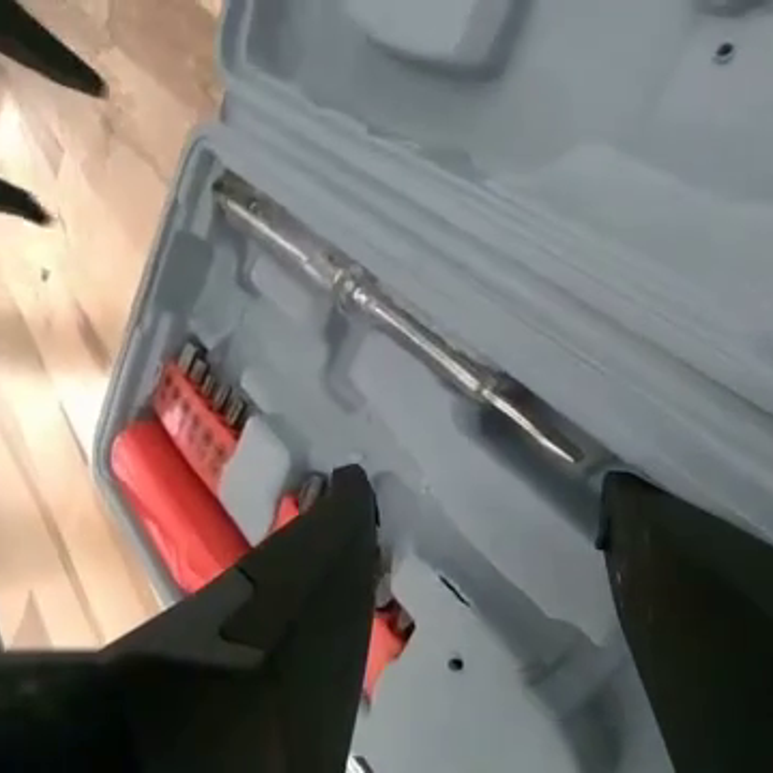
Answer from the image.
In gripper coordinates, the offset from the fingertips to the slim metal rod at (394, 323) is 0.019 m left, 0.018 m up and 0.041 m forward.
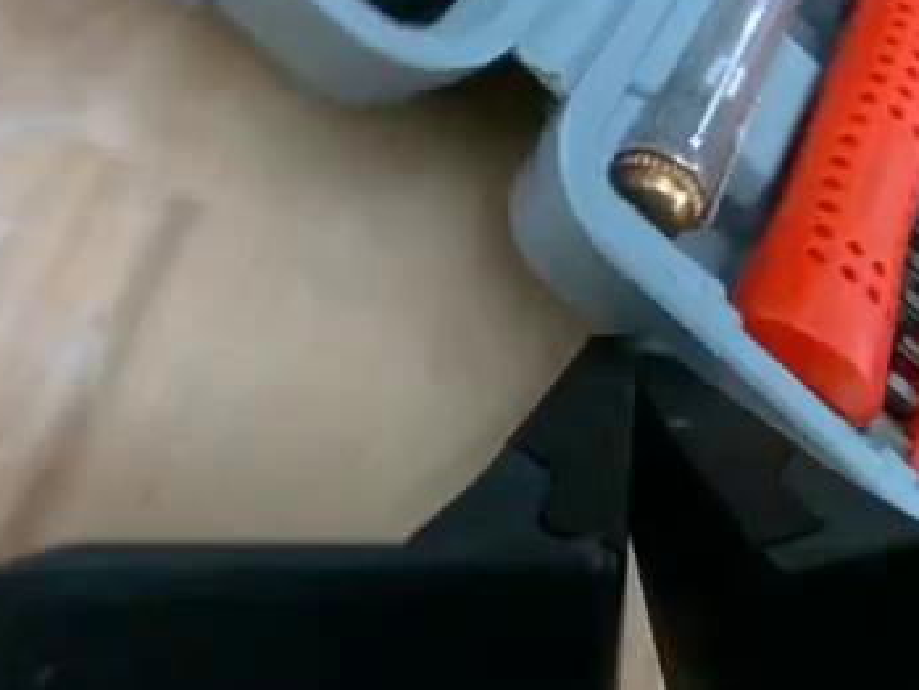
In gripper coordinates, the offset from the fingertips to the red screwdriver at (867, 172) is 0.035 m right, 0.022 m up and 0.024 m forward.
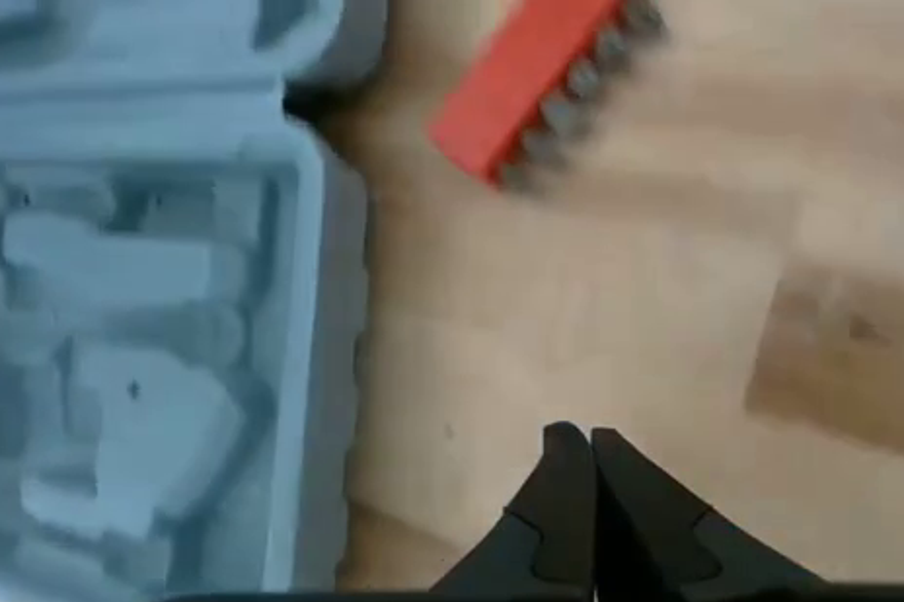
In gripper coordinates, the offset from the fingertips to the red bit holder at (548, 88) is 0.008 m left, 0.061 m up and 0.041 m forward.
